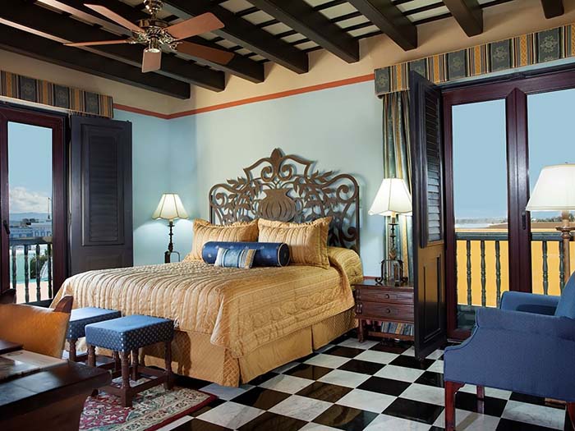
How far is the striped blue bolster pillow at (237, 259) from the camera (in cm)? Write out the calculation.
Endpoints: (216, 256), (253, 259)
Actual size ≈ 33.4 cm
Apparent size = sqrt((253 - 216)^2 + (259 - 256)^2) = 37 px
Focal length ≈ 470 px
Depth = focal length * actual size / apparent size = 470 * 33.4 / 37 = 424.3 cm
